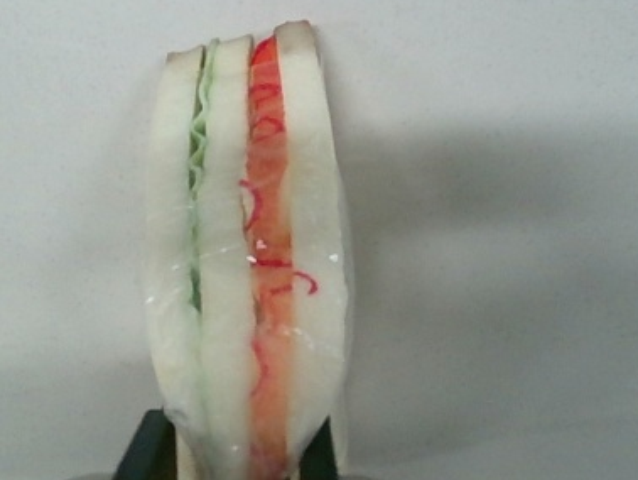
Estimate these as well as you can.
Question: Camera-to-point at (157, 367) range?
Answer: 5.7 inches.

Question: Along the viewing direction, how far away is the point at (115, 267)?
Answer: 8.6 inches.

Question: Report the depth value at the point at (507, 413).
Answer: 9.3 inches.

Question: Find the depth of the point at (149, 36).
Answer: 7.8 inches.

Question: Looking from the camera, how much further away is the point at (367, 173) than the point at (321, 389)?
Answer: 2.8 inches.

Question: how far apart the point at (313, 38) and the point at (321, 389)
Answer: 4.0 inches.

